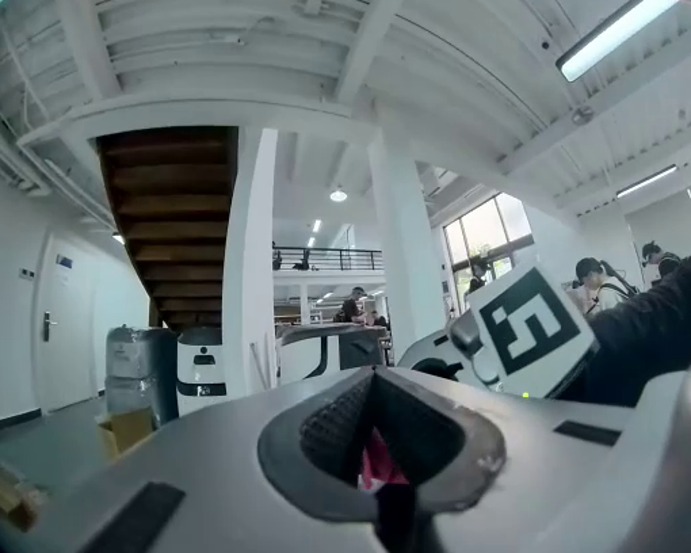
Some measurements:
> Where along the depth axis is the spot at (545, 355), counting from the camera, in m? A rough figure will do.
About 0.08 meters.
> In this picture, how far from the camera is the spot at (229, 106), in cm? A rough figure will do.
About 97 centimeters.
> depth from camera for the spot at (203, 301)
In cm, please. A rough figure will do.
About 236 centimeters.
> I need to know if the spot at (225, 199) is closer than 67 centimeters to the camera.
Nope.
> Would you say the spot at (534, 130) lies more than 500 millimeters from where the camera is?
Yep.
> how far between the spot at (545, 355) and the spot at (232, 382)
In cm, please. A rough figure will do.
About 110 centimeters.
